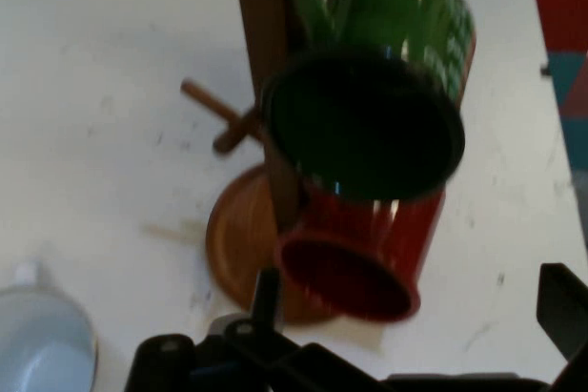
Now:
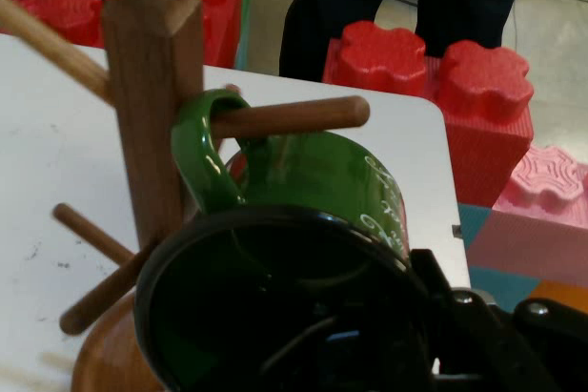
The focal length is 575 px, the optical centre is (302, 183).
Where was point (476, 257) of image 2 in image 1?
[573, 107]
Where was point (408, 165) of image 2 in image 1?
[491, 15]
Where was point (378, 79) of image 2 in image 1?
out of view
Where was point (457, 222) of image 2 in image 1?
[545, 62]
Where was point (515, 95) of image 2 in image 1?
out of view
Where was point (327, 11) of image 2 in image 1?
out of view
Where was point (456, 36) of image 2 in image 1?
out of view
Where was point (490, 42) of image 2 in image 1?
out of view
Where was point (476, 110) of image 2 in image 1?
out of view
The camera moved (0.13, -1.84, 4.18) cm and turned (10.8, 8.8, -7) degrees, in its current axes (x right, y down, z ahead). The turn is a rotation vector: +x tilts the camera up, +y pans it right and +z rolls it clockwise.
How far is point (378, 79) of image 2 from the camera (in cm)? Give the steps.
Match in image 1: out of view, so can't triangulate
Depth by eye ≈ 77.7 cm
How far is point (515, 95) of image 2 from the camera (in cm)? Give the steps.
Match in image 1: out of view, so can't triangulate
Depth by eye ≈ 77.9 cm
